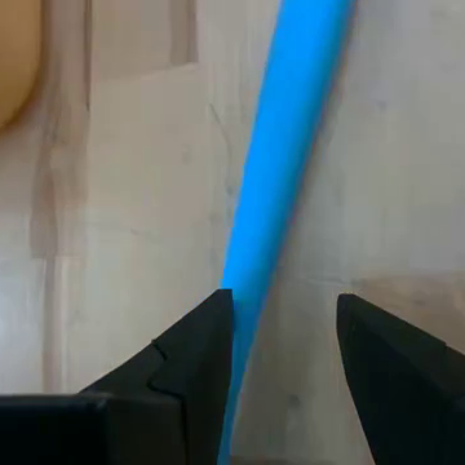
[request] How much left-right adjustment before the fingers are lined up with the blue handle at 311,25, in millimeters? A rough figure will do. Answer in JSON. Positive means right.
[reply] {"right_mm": 9}
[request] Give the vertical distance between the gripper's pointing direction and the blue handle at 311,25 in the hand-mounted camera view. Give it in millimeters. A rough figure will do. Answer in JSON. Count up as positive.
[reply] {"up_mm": 73}
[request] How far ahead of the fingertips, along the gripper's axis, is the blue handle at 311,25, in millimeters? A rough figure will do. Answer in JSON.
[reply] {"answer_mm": 46}
